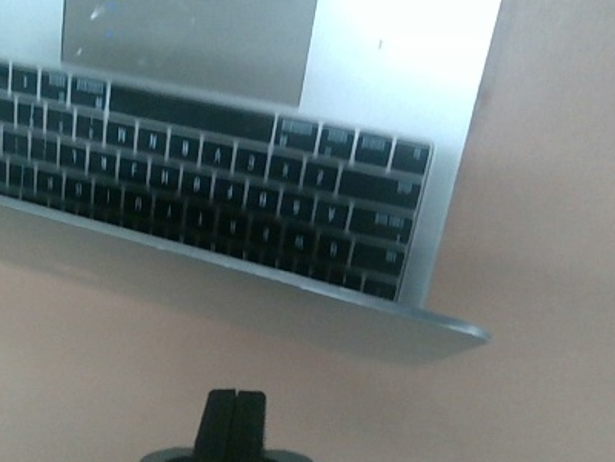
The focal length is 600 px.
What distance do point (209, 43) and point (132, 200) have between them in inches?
3.80

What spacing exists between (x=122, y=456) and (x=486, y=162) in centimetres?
29.3

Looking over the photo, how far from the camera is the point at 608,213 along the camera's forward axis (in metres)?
0.296

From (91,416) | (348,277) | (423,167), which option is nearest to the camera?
(423,167)

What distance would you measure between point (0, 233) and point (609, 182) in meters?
0.343

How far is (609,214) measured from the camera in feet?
0.973

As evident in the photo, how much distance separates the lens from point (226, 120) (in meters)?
0.306

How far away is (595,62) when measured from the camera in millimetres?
278

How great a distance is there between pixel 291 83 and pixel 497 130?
0.104 meters

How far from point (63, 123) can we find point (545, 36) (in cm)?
25.2

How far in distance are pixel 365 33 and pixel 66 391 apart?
290 mm

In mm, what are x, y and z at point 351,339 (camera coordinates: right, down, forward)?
(24, 61, 338)

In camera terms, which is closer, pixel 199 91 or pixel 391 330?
pixel 199 91

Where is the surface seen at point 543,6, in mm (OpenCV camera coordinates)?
(109, -103, 275)

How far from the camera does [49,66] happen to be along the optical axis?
1.038 feet

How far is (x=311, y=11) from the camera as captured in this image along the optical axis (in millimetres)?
284

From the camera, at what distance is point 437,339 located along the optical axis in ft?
1.082

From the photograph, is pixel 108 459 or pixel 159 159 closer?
pixel 159 159

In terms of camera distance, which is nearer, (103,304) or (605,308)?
(605,308)

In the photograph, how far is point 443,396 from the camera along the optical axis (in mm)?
339

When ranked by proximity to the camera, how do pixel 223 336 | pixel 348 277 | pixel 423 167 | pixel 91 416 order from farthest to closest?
1. pixel 91 416
2. pixel 223 336
3. pixel 348 277
4. pixel 423 167

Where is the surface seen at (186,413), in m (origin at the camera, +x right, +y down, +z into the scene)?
(-0.075, 0.114, 0.371)

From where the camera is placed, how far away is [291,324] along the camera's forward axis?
34.1 centimetres
